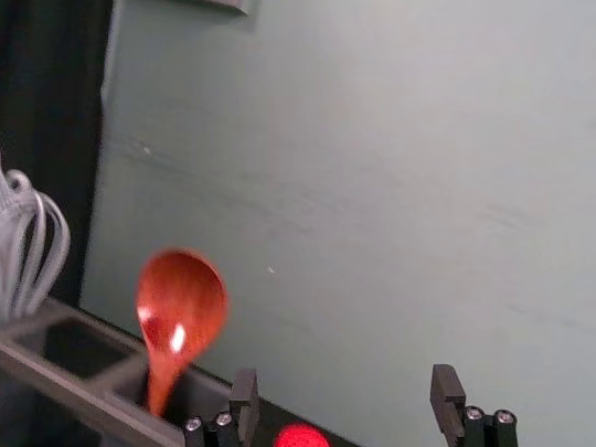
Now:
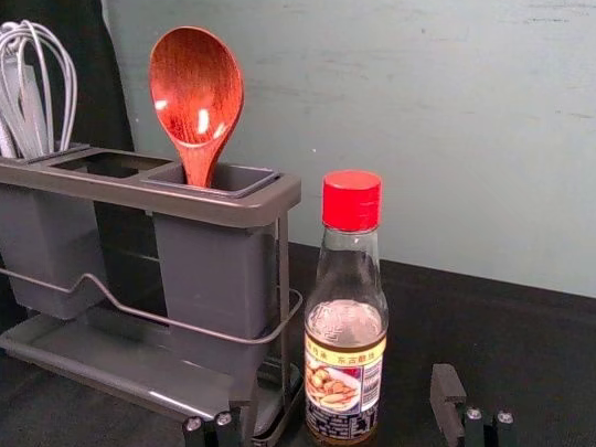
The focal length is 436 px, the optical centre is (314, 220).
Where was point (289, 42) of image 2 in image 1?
[273, 168]
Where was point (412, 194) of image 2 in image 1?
[353, 336]
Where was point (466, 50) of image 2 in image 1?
[428, 223]
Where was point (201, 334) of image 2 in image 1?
out of view
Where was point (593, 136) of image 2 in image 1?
[522, 328]
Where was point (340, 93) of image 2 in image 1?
[308, 226]
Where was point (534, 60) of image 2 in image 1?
[484, 249]
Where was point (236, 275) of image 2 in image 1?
out of view
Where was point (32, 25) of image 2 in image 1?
[41, 201]
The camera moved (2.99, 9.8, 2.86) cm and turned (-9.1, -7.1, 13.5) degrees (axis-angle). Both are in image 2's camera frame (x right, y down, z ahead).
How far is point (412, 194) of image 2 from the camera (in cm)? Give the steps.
In image 1: (353, 336)
Lens distortion: small
Without the rotation = (353, 336) rotated by (9.1, 7.1, -13.5) degrees = (424, 248)
Disparity in y = 248 − 194 = 54 px
Pixels from centre = 248 − 220 = 28 px
Depth = (focal length × move down − pixels from centre × move ahead) / disparity = (436 × 9.8 − 28 × 2.86) / 54 = (4272.8 − 80.08) / 54 = 4192.72 / 54 = 77.6 cm
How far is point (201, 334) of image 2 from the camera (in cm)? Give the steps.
In image 1: out of view, so can't triangulate
Estimated depth ≈ 26.0 cm
